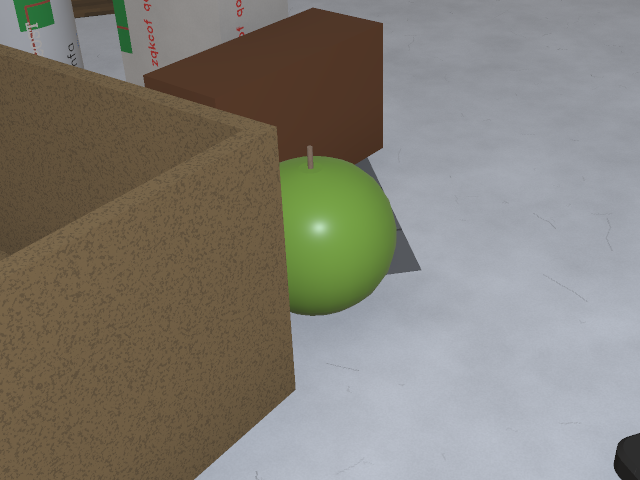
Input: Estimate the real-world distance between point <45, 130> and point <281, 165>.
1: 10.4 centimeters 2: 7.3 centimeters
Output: 1
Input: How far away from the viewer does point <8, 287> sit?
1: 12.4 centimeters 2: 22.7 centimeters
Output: 2
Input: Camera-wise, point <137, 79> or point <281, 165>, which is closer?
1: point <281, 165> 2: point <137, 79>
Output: 1
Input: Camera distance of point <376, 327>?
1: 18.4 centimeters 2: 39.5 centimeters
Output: 2
